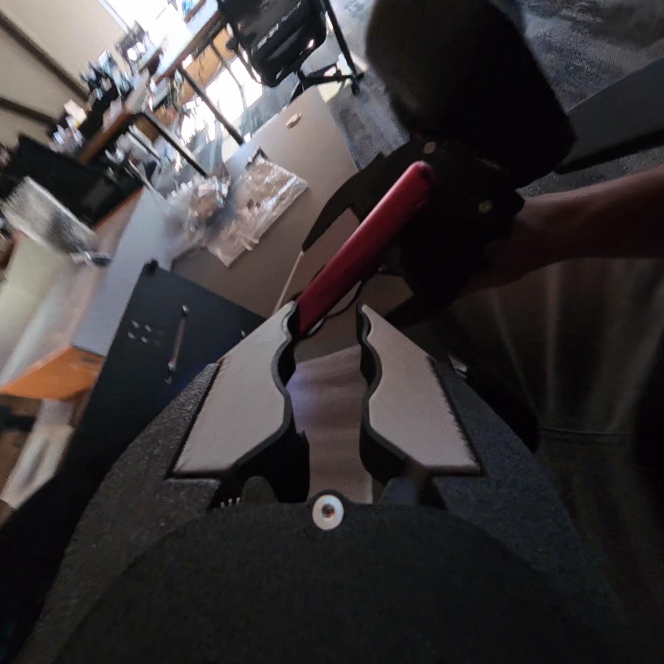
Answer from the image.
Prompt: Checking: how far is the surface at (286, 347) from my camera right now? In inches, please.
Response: Somewhere near 3.9 inches.

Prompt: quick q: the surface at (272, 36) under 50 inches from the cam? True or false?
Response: False.

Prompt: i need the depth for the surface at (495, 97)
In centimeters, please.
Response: Estimated at 7.1 centimeters.

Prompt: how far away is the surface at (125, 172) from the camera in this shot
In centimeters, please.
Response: The surface at (125, 172) sits about 196.9 centimeters away.

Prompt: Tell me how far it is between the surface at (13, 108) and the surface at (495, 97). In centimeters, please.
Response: Roughly 776.2 centimeters in a straight line.

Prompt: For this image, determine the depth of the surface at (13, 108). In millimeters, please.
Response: 4542 millimeters, roughly.

